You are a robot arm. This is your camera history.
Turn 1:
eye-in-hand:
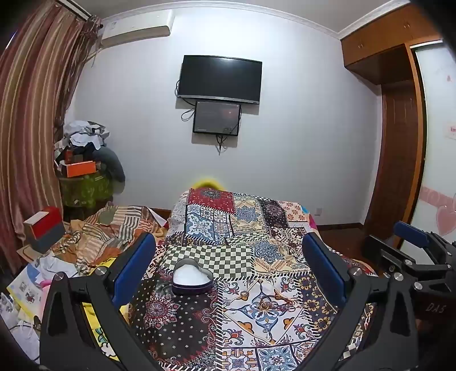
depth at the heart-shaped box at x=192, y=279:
0.36m
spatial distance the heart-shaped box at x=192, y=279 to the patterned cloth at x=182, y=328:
0.13m
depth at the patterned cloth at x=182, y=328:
0.24m
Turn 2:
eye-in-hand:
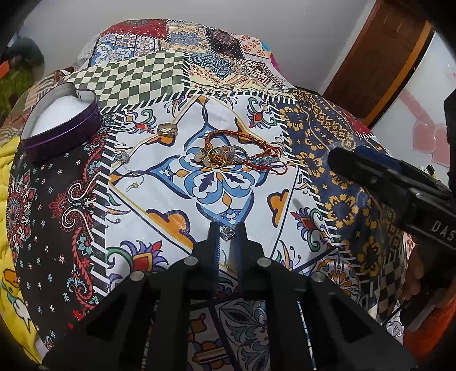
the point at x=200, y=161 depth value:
0.15m
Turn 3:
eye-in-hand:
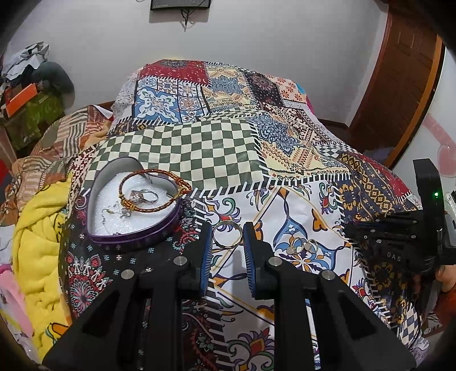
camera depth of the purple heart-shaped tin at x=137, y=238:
0.13m
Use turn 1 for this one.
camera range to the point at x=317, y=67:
1.40m
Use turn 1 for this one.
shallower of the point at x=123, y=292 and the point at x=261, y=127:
the point at x=123, y=292
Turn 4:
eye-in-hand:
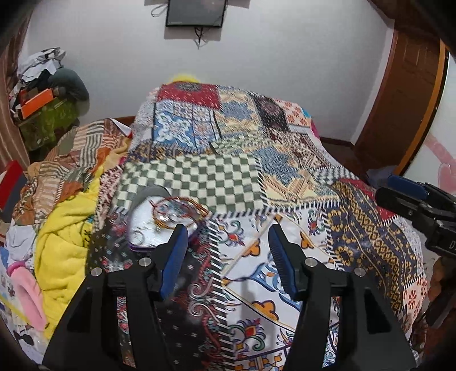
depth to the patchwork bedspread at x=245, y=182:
0.29m
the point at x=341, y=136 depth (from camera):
1.85m
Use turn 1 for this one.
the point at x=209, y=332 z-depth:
0.23m
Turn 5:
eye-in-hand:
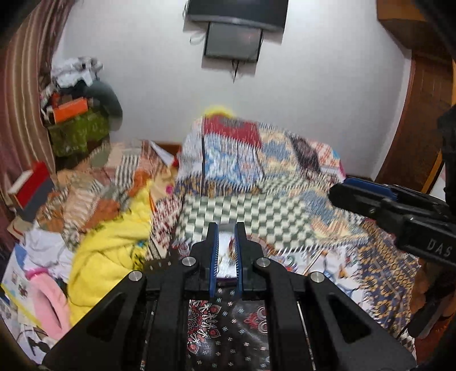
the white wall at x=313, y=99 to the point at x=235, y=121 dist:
1.02m
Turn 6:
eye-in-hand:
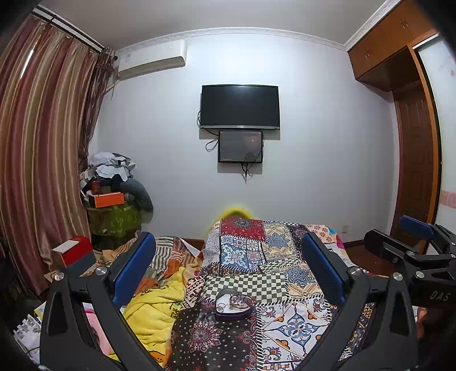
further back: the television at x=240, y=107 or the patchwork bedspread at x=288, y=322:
the television
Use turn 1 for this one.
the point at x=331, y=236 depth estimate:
1.77m
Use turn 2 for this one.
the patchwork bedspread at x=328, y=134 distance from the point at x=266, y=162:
0.13m
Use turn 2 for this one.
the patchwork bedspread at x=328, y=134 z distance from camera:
0.22m
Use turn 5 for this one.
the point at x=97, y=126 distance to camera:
1.06m
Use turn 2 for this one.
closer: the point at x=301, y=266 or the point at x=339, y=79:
the point at x=301, y=266
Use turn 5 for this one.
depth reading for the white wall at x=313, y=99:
1.28m
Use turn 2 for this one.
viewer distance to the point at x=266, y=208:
0.14m
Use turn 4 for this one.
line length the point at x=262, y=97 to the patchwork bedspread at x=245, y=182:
0.61m
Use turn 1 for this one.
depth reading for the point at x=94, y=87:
1.26m
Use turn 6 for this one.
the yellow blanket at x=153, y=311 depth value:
0.38m
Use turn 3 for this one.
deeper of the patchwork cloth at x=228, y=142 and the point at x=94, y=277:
the patchwork cloth at x=228, y=142
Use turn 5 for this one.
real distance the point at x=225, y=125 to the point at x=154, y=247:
0.53m
